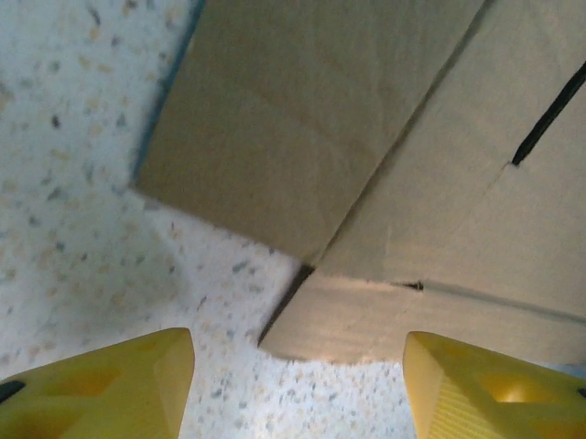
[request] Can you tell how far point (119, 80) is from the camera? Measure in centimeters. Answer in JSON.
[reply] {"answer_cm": 7}
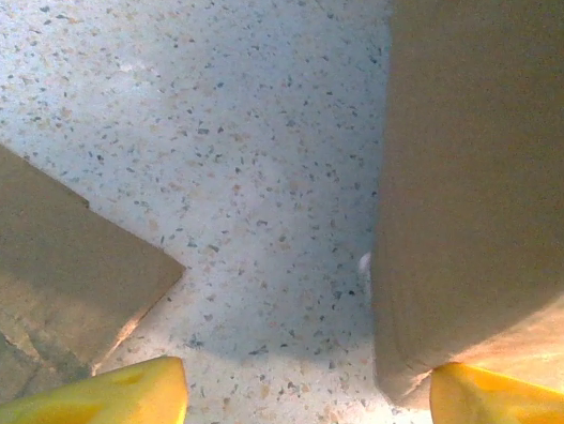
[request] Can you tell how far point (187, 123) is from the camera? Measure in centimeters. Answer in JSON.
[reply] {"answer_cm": 19}
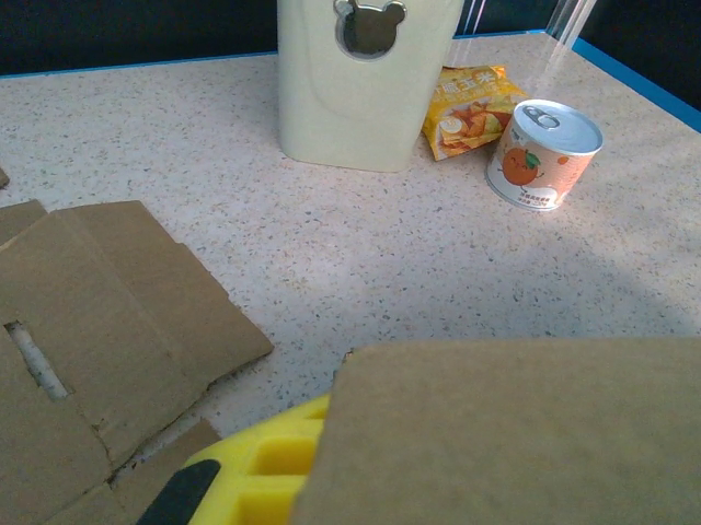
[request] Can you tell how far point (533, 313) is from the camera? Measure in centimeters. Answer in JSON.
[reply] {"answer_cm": 30}
